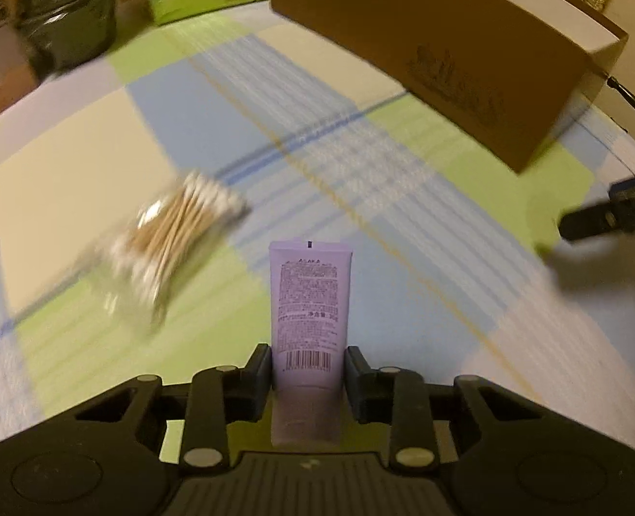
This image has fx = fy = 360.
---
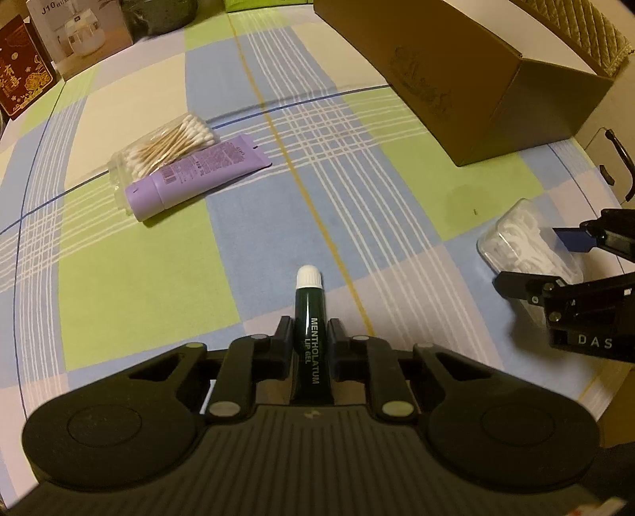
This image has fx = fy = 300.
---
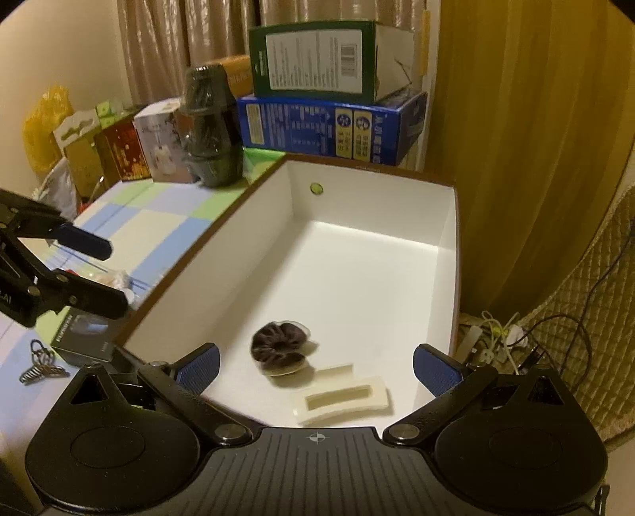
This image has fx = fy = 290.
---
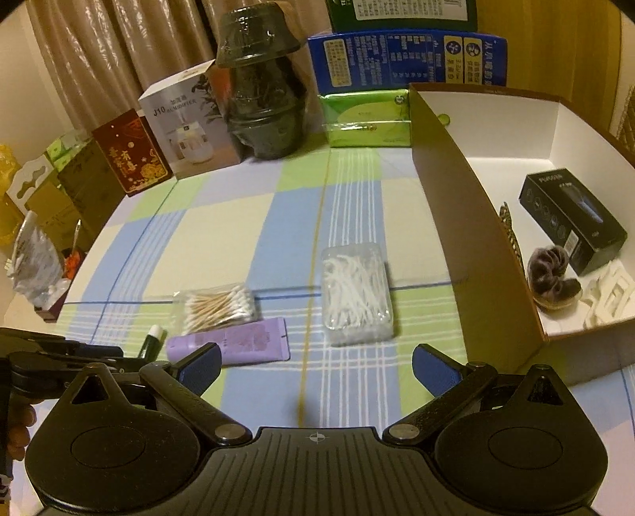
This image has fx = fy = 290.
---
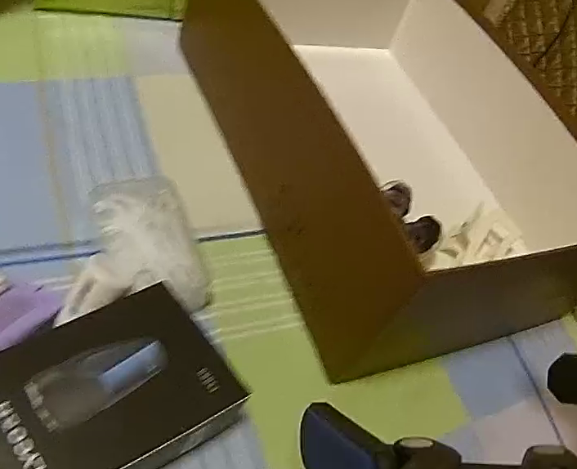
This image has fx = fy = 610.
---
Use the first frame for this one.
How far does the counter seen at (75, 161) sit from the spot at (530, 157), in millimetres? It comes to 352 millimeters.
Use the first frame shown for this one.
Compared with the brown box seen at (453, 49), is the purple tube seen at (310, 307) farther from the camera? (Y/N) N
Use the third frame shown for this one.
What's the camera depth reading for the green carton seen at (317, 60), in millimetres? It's roughly 343 millimeters from the lens.
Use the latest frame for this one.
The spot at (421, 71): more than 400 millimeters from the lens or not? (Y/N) Y
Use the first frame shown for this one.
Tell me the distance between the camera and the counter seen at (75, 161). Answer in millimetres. Depth: 232 millimeters.
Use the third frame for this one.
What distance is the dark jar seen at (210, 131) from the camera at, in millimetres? That's 500 millimeters.
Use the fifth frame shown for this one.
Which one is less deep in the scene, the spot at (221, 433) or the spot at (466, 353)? That's the spot at (221, 433).
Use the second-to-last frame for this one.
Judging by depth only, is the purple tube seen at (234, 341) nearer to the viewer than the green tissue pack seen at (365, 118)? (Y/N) Y
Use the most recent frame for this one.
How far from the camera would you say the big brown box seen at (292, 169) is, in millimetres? Roughly 384 millimeters from the viewpoint.
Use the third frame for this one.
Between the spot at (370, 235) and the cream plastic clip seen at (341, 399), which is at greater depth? My answer is the spot at (370, 235).
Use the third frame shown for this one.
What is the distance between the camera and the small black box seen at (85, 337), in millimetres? Maybe 289 millimeters.
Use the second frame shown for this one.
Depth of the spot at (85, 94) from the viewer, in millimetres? It's about 278 millimeters away.
